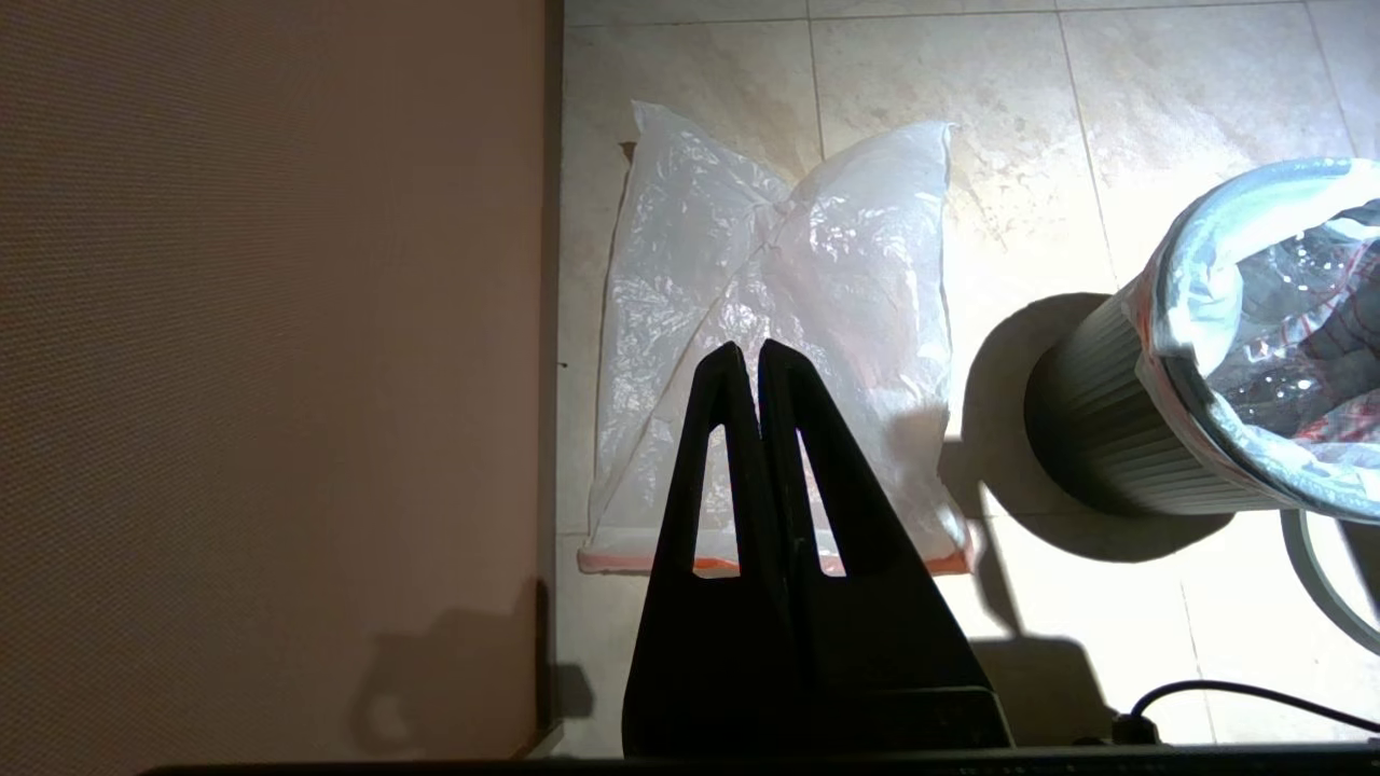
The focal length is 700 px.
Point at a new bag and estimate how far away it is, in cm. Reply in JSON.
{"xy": [775, 281], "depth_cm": 67.0}
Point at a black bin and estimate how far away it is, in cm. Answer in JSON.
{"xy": [1100, 441], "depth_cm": 60.0}
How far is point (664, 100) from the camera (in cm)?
88.5
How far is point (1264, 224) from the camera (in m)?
0.516
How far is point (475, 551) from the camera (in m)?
0.487
